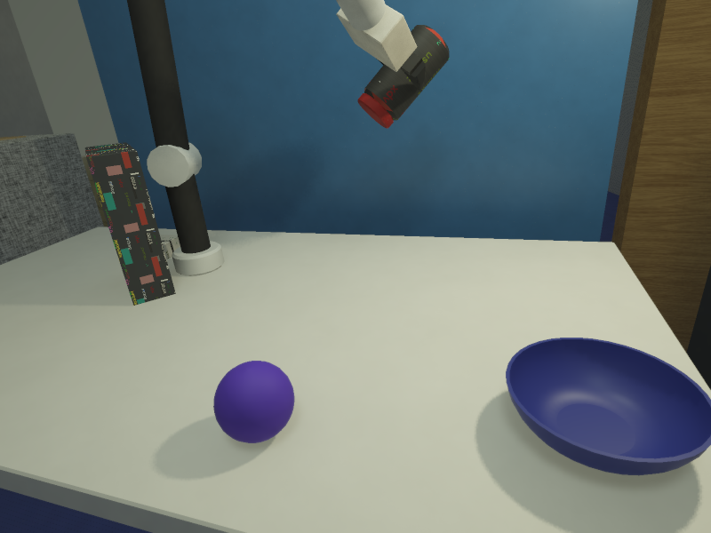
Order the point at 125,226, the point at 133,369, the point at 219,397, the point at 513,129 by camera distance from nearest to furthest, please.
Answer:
the point at 219,397, the point at 133,369, the point at 125,226, the point at 513,129

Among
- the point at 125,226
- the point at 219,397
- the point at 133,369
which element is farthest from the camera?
the point at 125,226

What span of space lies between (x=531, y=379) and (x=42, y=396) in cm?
48.8

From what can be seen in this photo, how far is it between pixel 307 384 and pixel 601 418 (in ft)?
0.86

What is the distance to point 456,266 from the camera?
66.3 centimetres

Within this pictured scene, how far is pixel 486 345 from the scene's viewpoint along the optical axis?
0.47 meters

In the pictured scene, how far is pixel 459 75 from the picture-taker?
803mm

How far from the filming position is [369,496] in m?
0.31

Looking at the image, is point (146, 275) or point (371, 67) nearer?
point (146, 275)

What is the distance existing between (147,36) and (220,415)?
526mm

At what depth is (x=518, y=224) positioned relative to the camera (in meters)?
0.88

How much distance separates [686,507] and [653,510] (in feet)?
0.07

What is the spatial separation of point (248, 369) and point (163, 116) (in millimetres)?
452

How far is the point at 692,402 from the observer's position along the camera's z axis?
32.3 cm

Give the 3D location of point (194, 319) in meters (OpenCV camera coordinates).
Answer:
(-0.216, 0.071, 0.573)

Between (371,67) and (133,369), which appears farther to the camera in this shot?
(371,67)

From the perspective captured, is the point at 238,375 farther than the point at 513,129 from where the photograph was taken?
No

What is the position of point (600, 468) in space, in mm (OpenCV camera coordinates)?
(165, 136, 288)

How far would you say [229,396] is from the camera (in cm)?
33.5

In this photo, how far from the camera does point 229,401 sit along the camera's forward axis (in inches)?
13.13

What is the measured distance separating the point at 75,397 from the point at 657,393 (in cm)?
54.4

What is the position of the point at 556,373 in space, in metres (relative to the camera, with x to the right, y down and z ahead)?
(0.184, 0.098, 0.390)

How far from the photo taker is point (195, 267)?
0.70 metres
